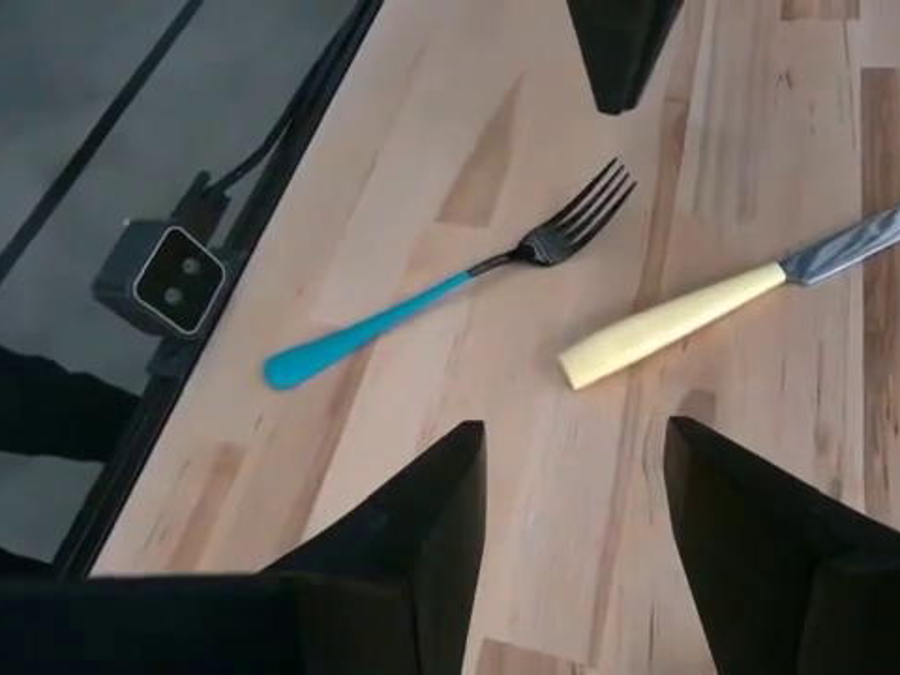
The photo places the knife near (651,329) at a depth of 27 cm.
To reach the knife near (651,329), the hand has to go right.
The fork near (555,240) lies roughly 21 cm from the fingertips.
